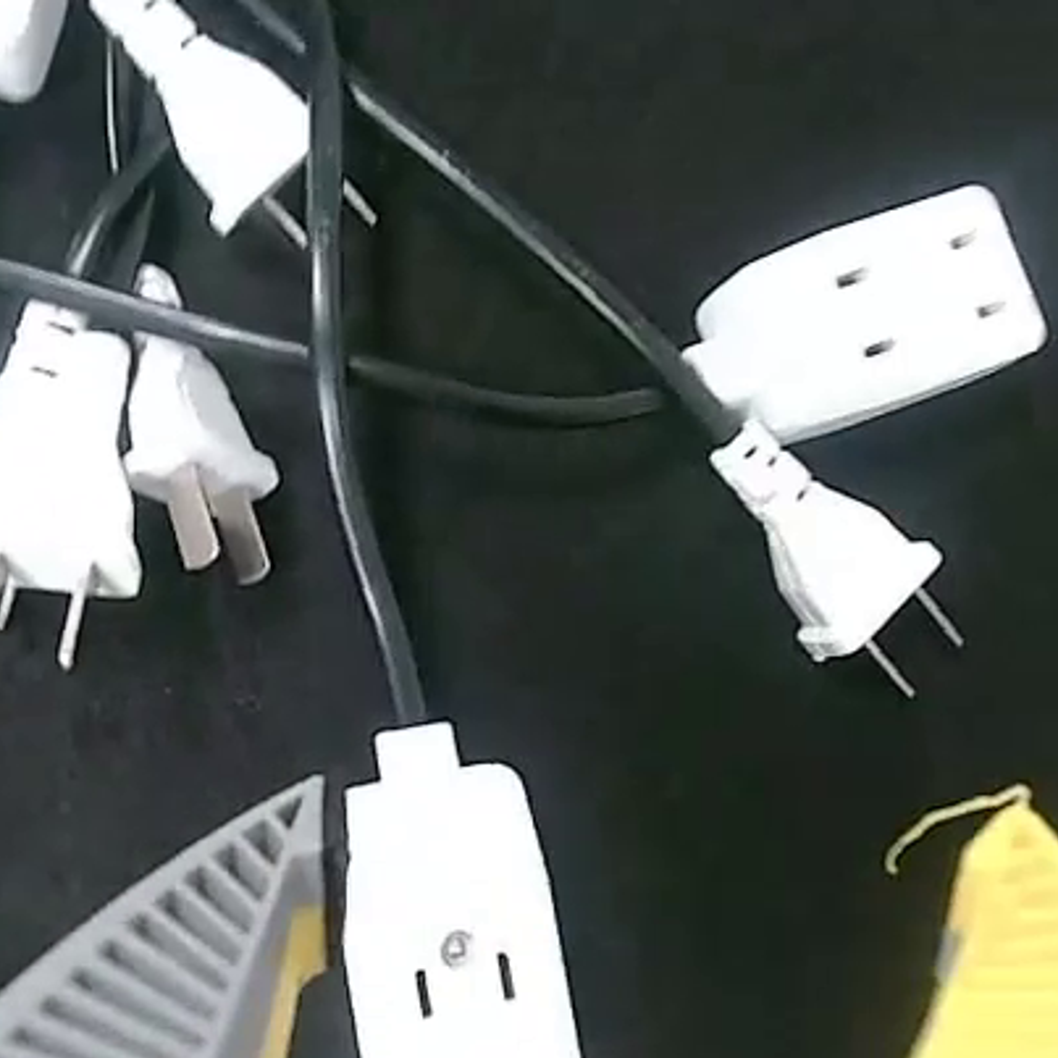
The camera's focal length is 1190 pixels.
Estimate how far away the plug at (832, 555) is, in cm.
19.1
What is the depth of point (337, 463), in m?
0.175
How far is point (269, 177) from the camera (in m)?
0.186
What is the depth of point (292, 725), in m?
0.191
